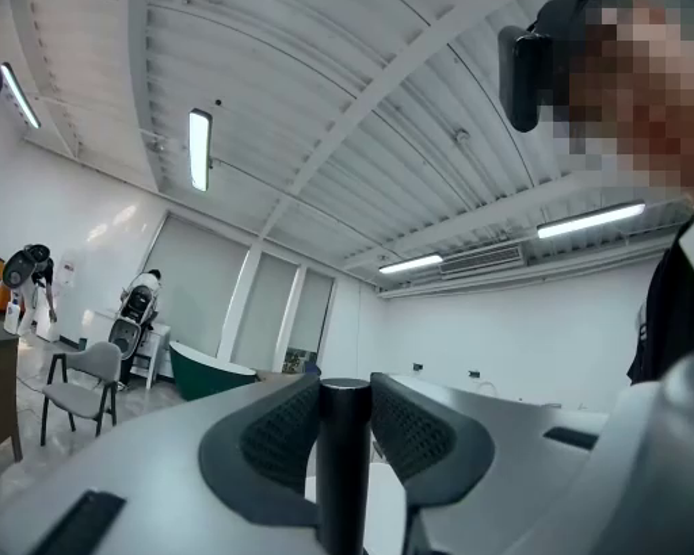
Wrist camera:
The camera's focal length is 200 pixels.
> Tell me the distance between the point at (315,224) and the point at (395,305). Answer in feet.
roughly 9.5 feet
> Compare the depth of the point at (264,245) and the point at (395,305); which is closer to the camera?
The point at (264,245).
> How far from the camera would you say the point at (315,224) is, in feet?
Around 10.5 feet.
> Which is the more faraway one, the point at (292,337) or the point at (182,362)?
The point at (292,337) lies farther out.
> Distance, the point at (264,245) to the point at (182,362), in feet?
Straight line: 7.9 feet.
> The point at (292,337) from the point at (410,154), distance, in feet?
Somewhere around 11.6 feet.
